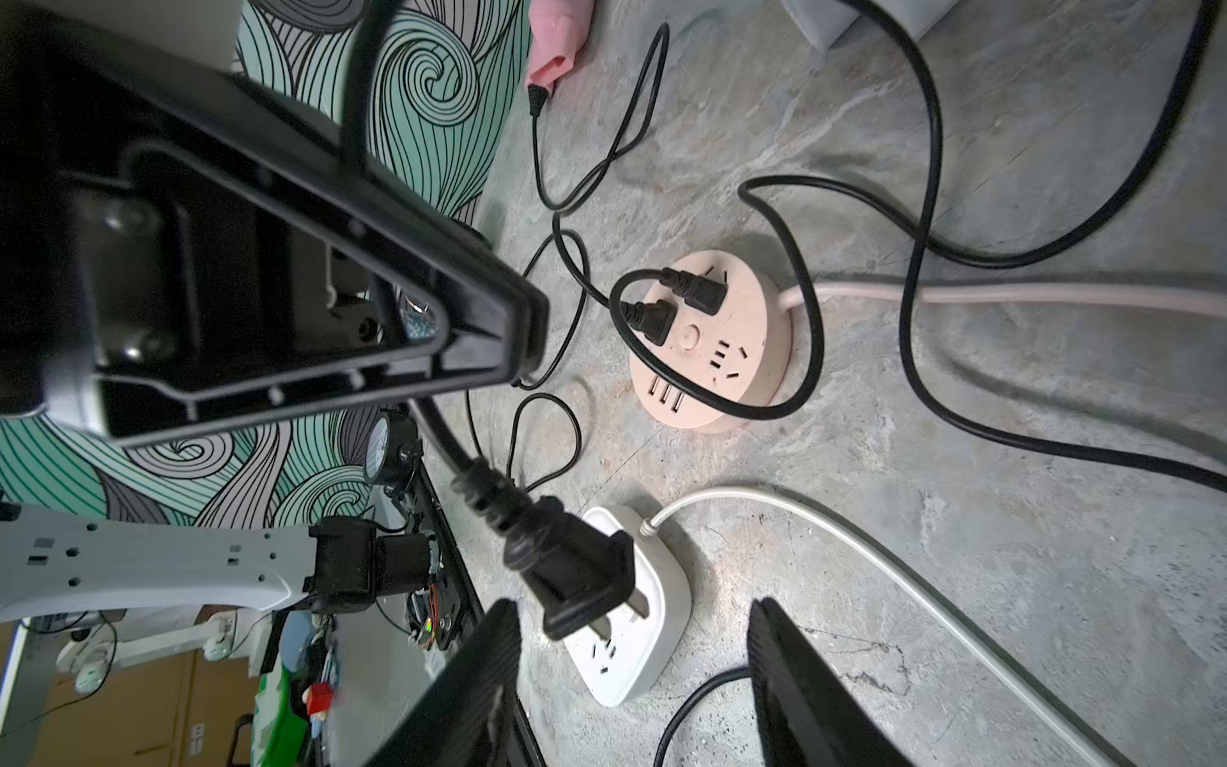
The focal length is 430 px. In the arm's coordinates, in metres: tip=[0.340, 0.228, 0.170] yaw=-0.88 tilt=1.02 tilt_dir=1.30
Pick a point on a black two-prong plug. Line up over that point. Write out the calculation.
Black two-prong plug: pixel (578, 585)
Where the gripper would land: (860, 574)
Gap right in the picture ≈ -0.015 m
Gap up in the picture ≈ 0.006 m (as if seen from straight overhead; perspective puts the point's pixel below the landing spot)
Picture right, in the arm's axes = (cos(yaw), sin(yaw)) = (cos(-0.88), sin(-0.88)) = (0.637, -0.771)
Picture up, in the arm's axes = (-sin(yaw), cos(yaw)) = (0.771, 0.637)
Move = gap right × picture right + gap up × picture up = -0.015 × (0.637, -0.771) + 0.006 × (0.771, 0.637) = (-0.005, 0.015) m
Goal = tip + move = (0.340, 0.228) + (-0.005, 0.015) = (0.335, 0.243) m
Length of the move = √((-0.005)² + 0.015²) = 0.016 m
Lined up before the move (within 0.02 m)? 0.016 < 0.02, so yes
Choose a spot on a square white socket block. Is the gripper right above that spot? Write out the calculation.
Square white socket block: pixel (664, 571)
Where the gripper would land: (860, 574)
Gap right in the picture ≈ -0.107 m
Gap up in the picture ≈ -0.005 m
Picture right, in the arm's axes = (cos(yaw), sin(yaw)) = (cos(-0.88), sin(-0.88)) = (0.637, -0.771)
Picture up, in the arm's axes = (-sin(yaw), cos(yaw)) = (0.771, 0.637)
Move = gap right × picture right + gap up × picture up = -0.107 × (0.637, -0.771) + (-0.005) × (0.771, 0.637) = (-0.072, 0.079) m
Goal = tip + move = (0.340, 0.228) + (-0.072, 0.079) = (0.268, 0.307) m
Length of the move = √((-0.072)² + 0.079²) = 0.107 m
Lined up (within 0.02 m)? 0.107 ≥ 0.02, so no
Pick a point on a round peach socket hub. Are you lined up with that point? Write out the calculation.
Round peach socket hub: pixel (714, 339)
Where the gripper would land: (860, 574)
Gap right in the picture ≈ -0.054 m
Gap up in the picture ≈ 0.120 m
Picture right, in the arm's axes = (cos(yaw), sin(yaw)) = (cos(-0.88), sin(-0.88)) = (0.637, -0.771)
Picture up, in the arm's axes = (-sin(yaw), cos(yaw)) = (0.771, 0.637)
Move = gap right × picture right + gap up × picture up = -0.054 × (0.637, -0.771) + 0.120 × (0.771, 0.637) = (0.058, 0.118) m
Goal = tip + move = (0.340, 0.228) + (0.058, 0.118) = (0.398, 0.346) m
Length of the move = √(0.058² + 0.118²) = 0.131 m
Lined up (within 0.02 m)? 0.131 ≥ 0.02, so no
